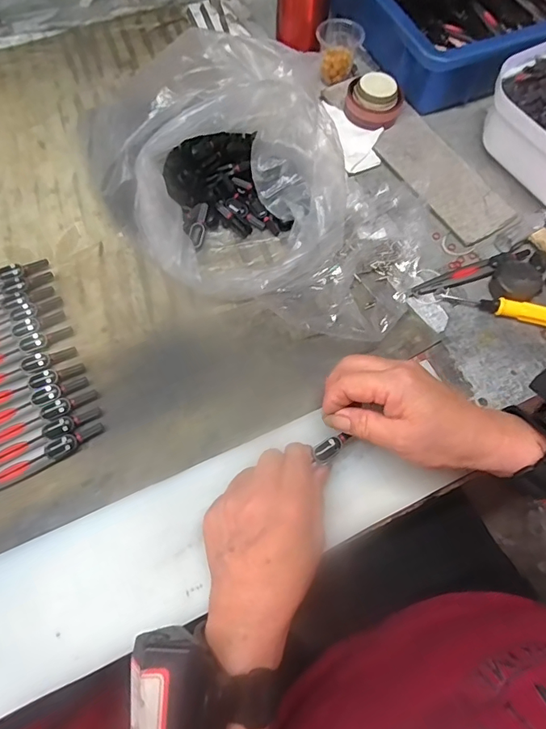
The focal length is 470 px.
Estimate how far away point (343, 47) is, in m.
0.51
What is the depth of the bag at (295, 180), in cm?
41.3
